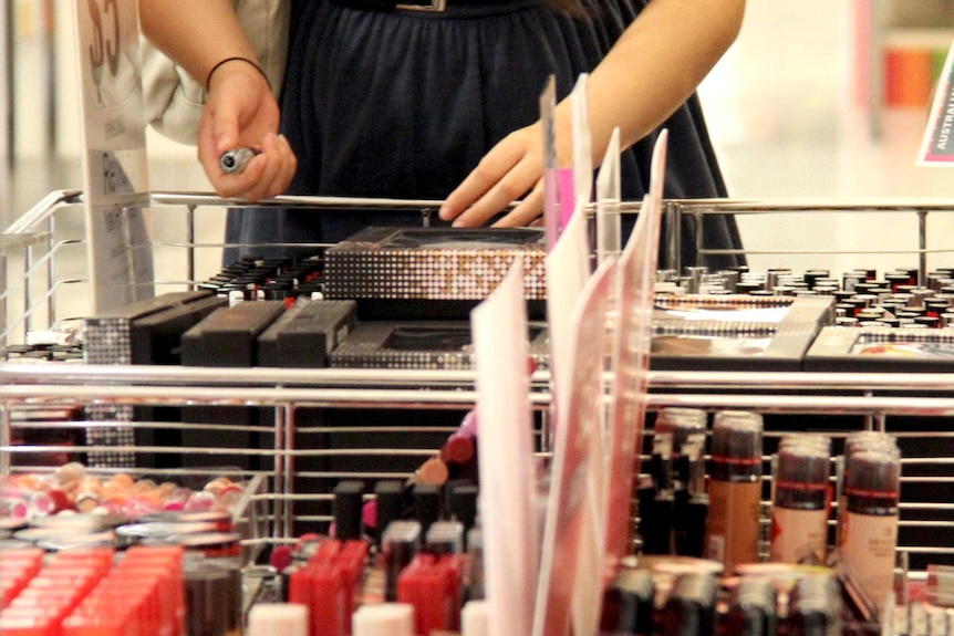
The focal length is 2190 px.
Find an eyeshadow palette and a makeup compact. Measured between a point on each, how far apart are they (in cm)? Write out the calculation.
Eyeshadow palette: at (420, 345), depth ≈ 161.3 cm
Makeup compact: at (433, 270), depth ≈ 173.2 cm
Difference in the image plane ≈ 5.9 cm
Depth difference = 173.2 − 161.3 = 11.9 cm
Total distance = √(difference in the image plane² + depth difference²) = √(5.9² + 11.9²) = 13.3 cm
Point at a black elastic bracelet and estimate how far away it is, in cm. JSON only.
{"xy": [236, 60], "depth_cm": 216.2}
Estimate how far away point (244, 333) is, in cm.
152.8
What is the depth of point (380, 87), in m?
2.344
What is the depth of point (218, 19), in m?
2.191
